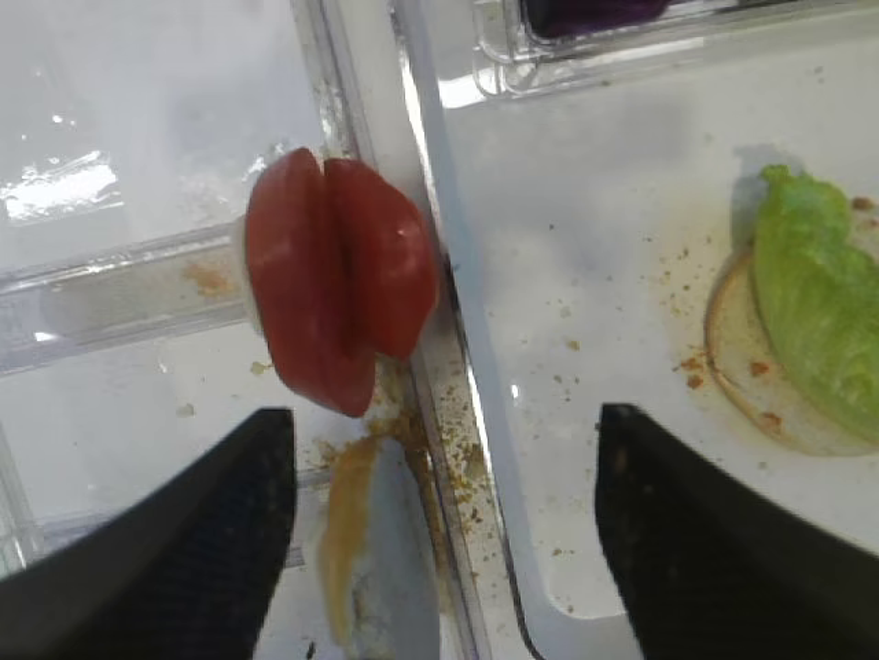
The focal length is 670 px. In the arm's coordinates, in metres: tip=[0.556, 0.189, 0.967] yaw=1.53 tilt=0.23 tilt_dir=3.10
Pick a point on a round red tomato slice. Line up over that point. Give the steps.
Round red tomato slice: at (322, 354)
Where the gripper would land: (440, 319)
Gap right in the picture: about -0.033 m
Gap up in the picture: about 0.003 m
Picture right, in the arm's axes = (cos(yaw), sin(yaw)) = (cos(1.53), sin(1.53)) = (0.041, 0.999)
Picture up, in the arm's axes = (-sin(yaw), cos(yaw)) = (-0.999, 0.041)
Move = gap right * picture right + gap up * picture up = -0.033 * (0.041, 0.999) + 0.003 * (-0.999, 0.041) = (-0.004, -0.033) m
New position = tip + move = (0.556, 0.189) + (-0.004, -0.033) = (0.552, 0.156) m
Distance to move = sqrt((-0.004)^2 + (-0.033)^2) = 0.033 m
Already lined up (within 0.02 m)? 0.033 >= 0.02, so no
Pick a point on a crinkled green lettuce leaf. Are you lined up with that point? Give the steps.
Crinkled green lettuce leaf: at (816, 282)
Where the gripper would land: (440, 319)
Gap right in the picture: about 0.120 m
Gap up in the picture: about 0.018 m
Picture right, in the arm's axes = (cos(yaw), sin(yaw)) = (cos(1.53), sin(1.53)) = (0.041, 0.999)
Picture up, in the arm's axes = (-sin(yaw), cos(yaw)) = (-0.999, 0.041)
Move = gap right * picture right + gap up * picture up = 0.120 * (0.041, 0.999) + 0.018 * (-0.999, 0.041) = (-0.013, 0.121) m
New position = tip + move = (0.556, 0.189) + (-0.013, 0.121) = (0.543, 0.310) m
Distance to move = sqrt((-0.013)^2 + 0.121^2) = 0.122 m
Lined up (within 0.02 m)? 0.122 >= 0.02, so no
